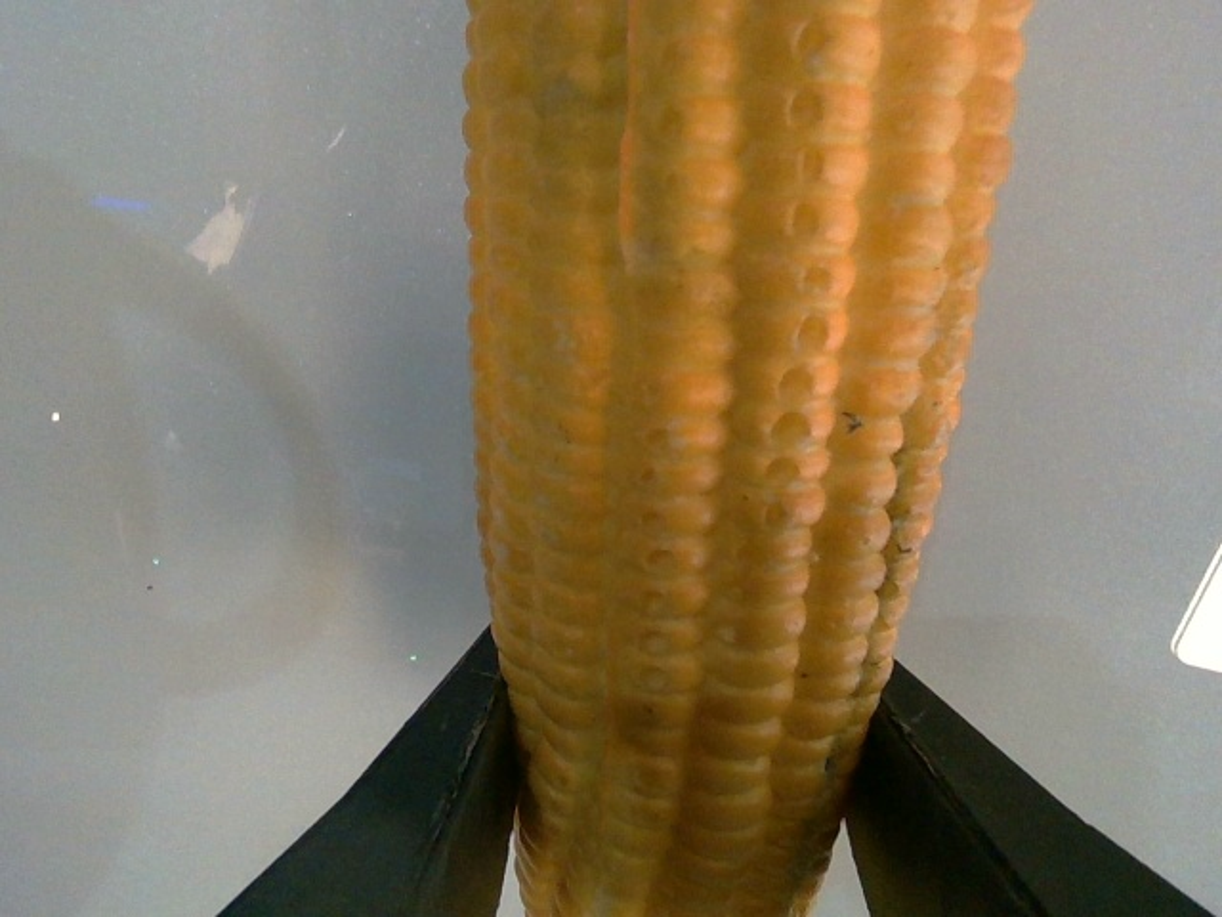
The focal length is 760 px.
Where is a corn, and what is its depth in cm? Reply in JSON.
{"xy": [732, 199], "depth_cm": 5.6}
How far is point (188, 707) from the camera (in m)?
0.143
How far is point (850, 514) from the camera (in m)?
0.064
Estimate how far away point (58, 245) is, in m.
0.120
